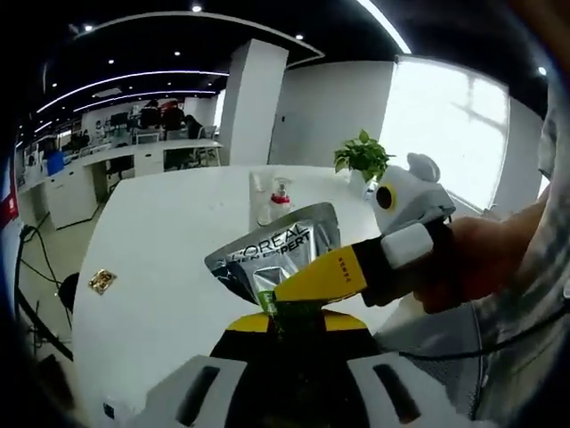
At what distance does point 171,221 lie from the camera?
1.536 feet

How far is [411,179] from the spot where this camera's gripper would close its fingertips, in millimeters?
141

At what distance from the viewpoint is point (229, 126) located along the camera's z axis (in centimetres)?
242.7

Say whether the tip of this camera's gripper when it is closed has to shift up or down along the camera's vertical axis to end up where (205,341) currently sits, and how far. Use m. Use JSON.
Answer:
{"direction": "down", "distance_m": 0.120}

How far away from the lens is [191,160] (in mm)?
2637

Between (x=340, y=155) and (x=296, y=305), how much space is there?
3.912 feet

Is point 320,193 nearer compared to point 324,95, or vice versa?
point 320,193

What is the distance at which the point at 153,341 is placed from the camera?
182 mm

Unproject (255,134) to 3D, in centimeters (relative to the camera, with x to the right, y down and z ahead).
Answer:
(-59.5, -140.5, 261.4)

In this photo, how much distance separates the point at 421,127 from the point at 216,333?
8.752 ft

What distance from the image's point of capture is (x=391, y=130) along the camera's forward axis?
2.04 metres

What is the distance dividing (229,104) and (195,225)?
2.73 m

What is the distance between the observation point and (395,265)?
9.9 cm

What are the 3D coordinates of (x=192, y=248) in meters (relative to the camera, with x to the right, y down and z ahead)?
(-0.237, 0.053, 0.394)

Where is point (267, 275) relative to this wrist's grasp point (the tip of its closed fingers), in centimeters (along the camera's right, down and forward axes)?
(-1.6, -1.5, 0.7)

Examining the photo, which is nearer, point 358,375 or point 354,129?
point 358,375

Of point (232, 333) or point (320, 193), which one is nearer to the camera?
point (232, 333)

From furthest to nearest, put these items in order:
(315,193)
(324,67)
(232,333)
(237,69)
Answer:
(324,67) → (237,69) → (315,193) → (232,333)

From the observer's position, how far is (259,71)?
2.06 meters

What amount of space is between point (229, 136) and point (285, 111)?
4.723ft

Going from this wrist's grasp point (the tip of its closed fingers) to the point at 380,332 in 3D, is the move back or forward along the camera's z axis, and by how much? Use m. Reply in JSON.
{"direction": "forward", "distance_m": 0.153}

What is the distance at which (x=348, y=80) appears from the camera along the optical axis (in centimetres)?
221.7

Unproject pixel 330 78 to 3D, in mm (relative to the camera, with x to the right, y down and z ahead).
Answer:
(624, -2483, 2408)

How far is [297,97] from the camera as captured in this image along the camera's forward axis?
295.4 cm

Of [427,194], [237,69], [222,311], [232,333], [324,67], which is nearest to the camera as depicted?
[232,333]

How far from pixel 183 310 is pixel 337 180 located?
1235 millimetres

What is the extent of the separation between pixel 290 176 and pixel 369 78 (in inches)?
93.47
